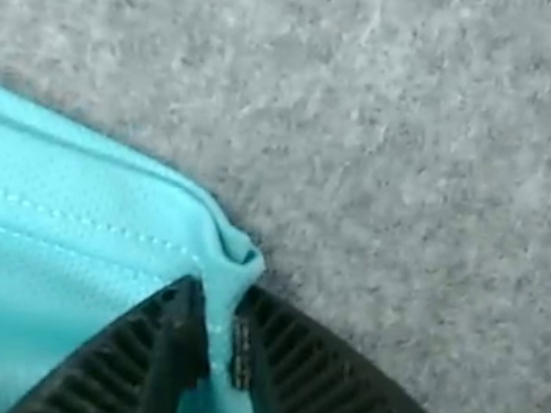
camera depth of the point at (287, 118): 12.3 cm
camera depth of the point at (431, 55): 12.5 cm
camera depth of the point at (542, 8): 12.6 cm
camera depth of the point at (265, 262): 12.8 cm
camera depth of the point at (86, 243): 11.9 cm
camera depth of the point at (38, 122): 11.4 cm
estimated 3D distance, the point at (287, 118) to the point at (542, 8): 4.9 cm
3D dist the point at (86, 243) to the point at (38, 122): 2.1 cm
